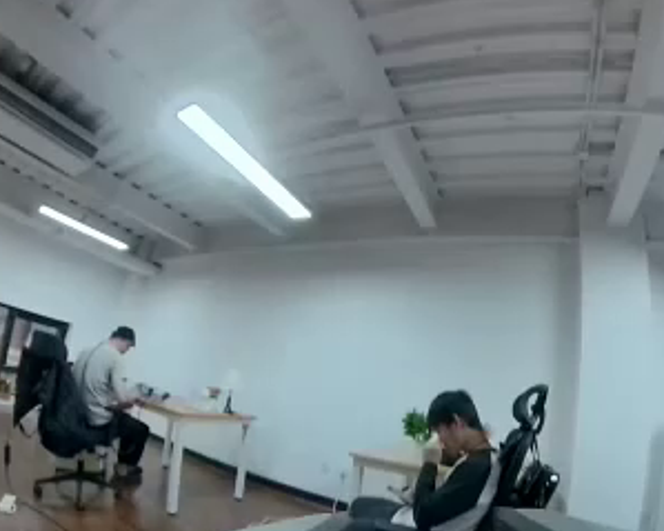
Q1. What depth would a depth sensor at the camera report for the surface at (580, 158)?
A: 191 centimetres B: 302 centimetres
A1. A

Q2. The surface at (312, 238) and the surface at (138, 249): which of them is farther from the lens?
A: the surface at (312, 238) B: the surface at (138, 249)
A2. B

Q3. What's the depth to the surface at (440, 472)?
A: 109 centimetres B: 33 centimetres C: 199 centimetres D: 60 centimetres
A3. A

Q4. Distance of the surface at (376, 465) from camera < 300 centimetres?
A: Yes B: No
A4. A

